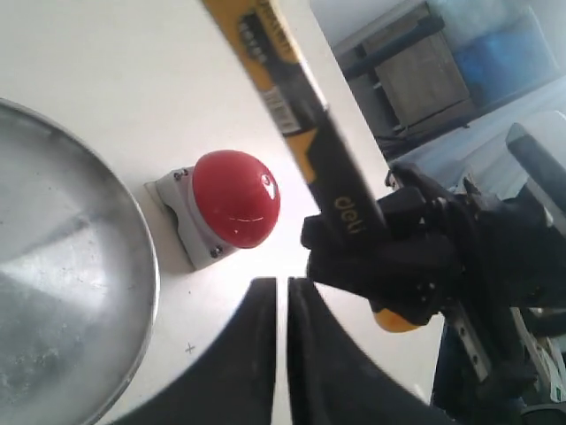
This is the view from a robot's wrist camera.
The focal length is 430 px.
Input: What does the red button measure across? (in cm) Round it.
Output: A gripper closing on the red button needs an opening of about 8 cm.
Input: What's the distance from my viewpoint to the red button? (in cm) Round it.
Output: The range from the camera to the red button is 35 cm.
